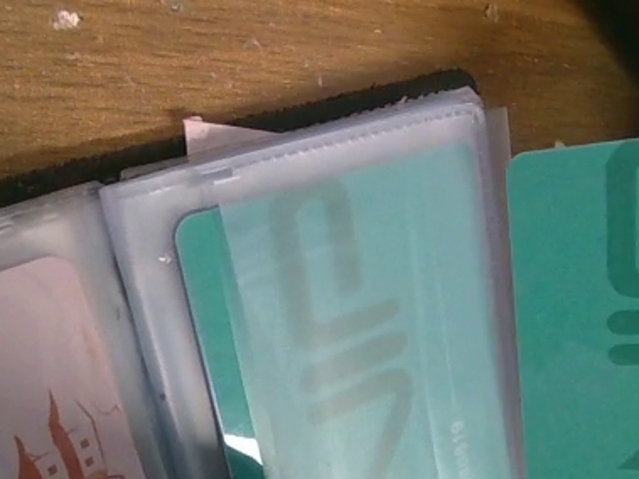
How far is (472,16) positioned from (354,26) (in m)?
0.035

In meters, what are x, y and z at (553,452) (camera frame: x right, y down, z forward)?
(0.042, 0.038, 0.119)

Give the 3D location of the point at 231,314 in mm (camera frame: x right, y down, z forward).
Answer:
(-12, 10, 86)

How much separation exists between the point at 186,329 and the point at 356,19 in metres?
0.064

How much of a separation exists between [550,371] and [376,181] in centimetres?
4.6

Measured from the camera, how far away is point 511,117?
14.9cm

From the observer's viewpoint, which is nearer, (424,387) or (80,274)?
(80,274)

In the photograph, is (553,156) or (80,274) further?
(553,156)

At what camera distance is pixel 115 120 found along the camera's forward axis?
8.6cm

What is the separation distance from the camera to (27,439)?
68 mm

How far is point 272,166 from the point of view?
90 mm

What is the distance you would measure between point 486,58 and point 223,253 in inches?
3.29

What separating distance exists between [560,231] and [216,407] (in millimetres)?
60

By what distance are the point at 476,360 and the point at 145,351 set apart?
0.060m

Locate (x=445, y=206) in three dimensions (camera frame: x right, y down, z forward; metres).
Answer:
(0.020, -0.005, 0.109)

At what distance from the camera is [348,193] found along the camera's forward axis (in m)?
0.097

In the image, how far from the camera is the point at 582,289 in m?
0.109

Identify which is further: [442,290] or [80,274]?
[442,290]

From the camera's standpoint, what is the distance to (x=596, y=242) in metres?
0.106

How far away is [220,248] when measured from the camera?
8.5 cm

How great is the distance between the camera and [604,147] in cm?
10.2
